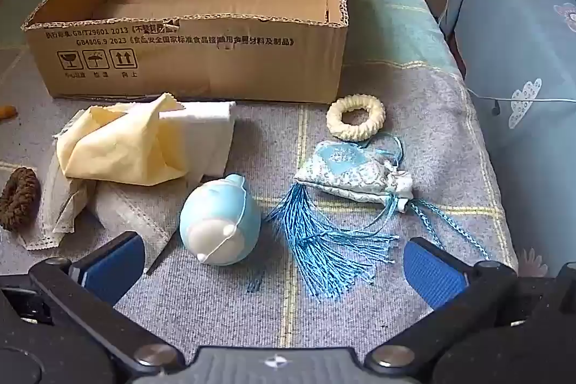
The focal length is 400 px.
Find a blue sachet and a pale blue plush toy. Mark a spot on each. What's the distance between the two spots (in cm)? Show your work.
Blue sachet: pixel (352, 171), depth ≈ 25.3 cm
Pale blue plush toy: pixel (220, 219), depth ≈ 20.4 cm
Difference in the image plane ≈ 7.9 cm
Depth difference = 25.3 - 20.4 = 4.9 cm
Total distance = sqrt(difference in the image plane^2 + depth difference^2) = sqrt(7.9^2 + 4.9^2) = 9.3 cm
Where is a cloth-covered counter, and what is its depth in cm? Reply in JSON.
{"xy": [425, 98], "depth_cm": 32.6}
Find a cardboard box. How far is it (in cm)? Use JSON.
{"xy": [192, 55], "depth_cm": 28.2}
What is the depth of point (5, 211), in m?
0.227
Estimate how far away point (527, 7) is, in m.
0.731
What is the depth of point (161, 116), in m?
0.245
